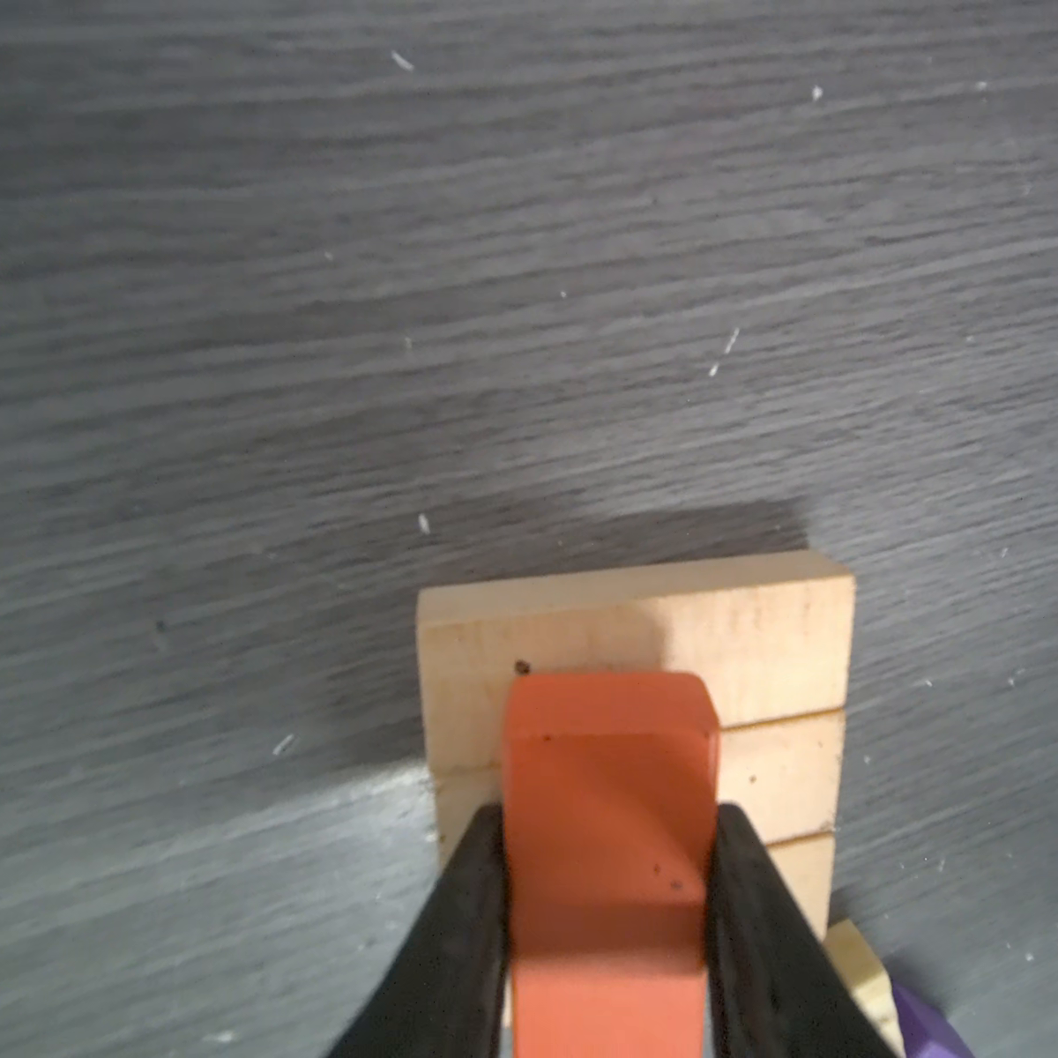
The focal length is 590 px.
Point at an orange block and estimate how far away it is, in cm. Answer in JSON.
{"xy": [609, 740], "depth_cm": 7.5}
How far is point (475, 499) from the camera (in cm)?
10.0
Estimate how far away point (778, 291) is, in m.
0.106
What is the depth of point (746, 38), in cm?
9.6
